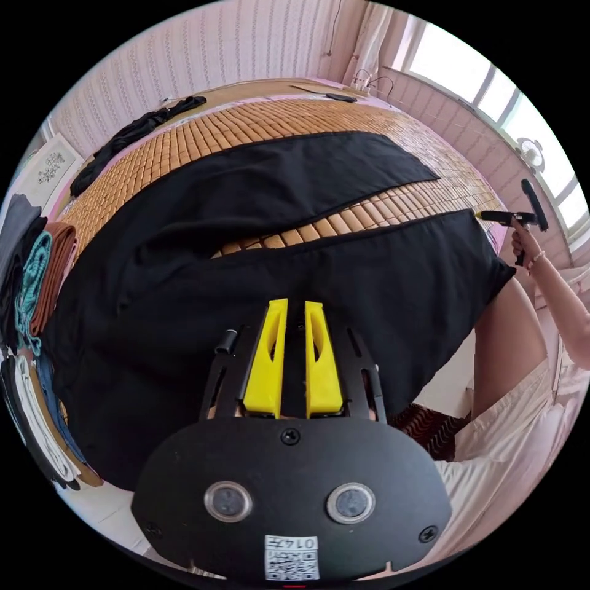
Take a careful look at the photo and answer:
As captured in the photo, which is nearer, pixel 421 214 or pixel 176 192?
pixel 176 192

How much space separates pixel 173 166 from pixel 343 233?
0.430 m

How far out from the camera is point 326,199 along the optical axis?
0.240 meters

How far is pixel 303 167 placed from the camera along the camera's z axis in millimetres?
260

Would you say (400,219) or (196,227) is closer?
(196,227)

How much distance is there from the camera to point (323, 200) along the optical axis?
239 millimetres

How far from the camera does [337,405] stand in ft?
0.199

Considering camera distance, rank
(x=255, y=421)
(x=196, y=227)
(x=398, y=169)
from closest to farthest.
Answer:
(x=255, y=421) → (x=196, y=227) → (x=398, y=169)

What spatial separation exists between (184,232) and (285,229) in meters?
0.136

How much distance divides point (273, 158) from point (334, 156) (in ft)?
0.433

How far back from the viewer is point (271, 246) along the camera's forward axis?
0.211m

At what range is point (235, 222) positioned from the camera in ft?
0.660

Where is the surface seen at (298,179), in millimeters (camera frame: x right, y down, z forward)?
(2, -200, 244)

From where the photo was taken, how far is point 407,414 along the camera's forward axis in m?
0.395

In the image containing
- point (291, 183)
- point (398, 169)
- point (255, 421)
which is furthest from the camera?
point (398, 169)

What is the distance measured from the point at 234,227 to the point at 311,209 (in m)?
0.110

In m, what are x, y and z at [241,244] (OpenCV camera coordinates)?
(-0.071, -0.072, 0.209)

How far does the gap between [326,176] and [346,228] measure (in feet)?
0.402

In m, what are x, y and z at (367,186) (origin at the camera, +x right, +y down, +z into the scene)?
(0.131, -0.212, 0.264)

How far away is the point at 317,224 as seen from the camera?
0.752 feet

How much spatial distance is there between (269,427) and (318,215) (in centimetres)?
24.7

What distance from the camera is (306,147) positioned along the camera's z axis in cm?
29.0
